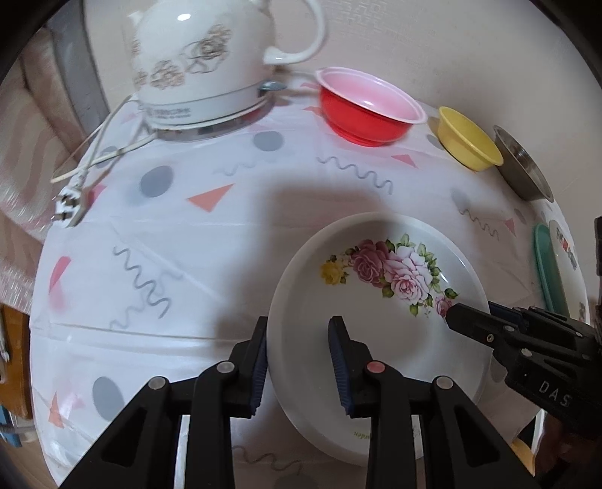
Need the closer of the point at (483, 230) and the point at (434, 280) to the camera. The point at (434, 280) is closer.
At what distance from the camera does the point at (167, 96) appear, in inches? Roughly 5 inches.
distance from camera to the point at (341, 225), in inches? The camera is 5 inches from the point at (341, 225).
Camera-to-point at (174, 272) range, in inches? About 5 inches.
